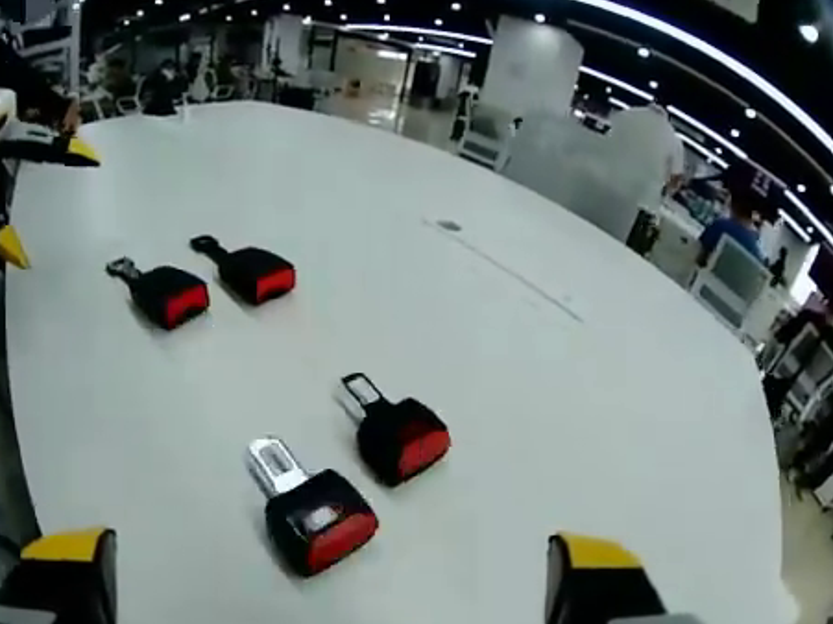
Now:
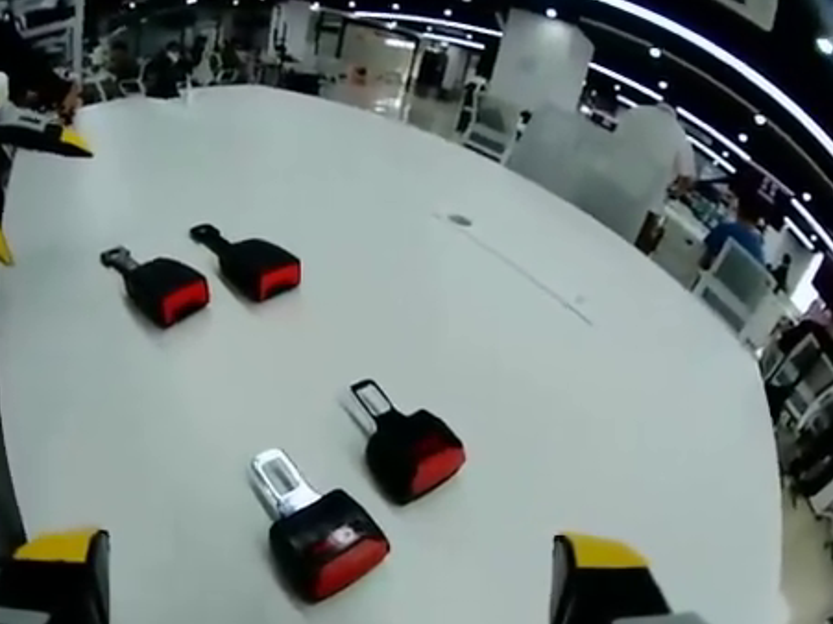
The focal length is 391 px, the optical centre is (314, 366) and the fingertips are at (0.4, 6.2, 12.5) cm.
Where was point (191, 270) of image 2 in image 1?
[191, 277]
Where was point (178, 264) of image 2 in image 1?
[179, 272]
